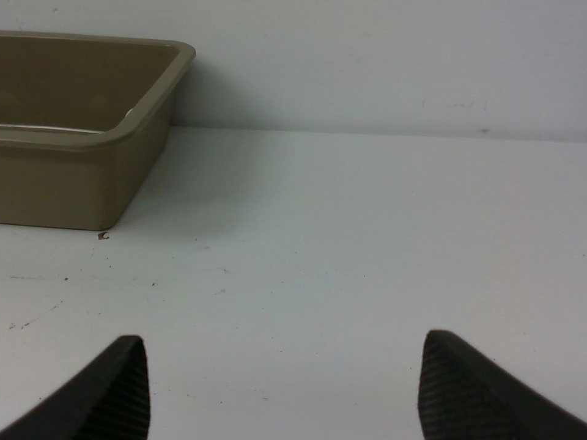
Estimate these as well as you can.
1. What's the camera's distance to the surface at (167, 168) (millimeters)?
The depth is 518 mm.
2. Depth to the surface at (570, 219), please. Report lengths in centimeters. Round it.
The camera is 46 cm from the surface at (570, 219).
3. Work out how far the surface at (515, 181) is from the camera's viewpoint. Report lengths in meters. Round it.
Roughly 0.51 m from the viewpoint.
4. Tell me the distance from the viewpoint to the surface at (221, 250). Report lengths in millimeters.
Close to 413 mm.
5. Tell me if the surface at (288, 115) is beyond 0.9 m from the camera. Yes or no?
No.
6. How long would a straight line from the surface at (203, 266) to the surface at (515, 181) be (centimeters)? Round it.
Just about 30 cm.
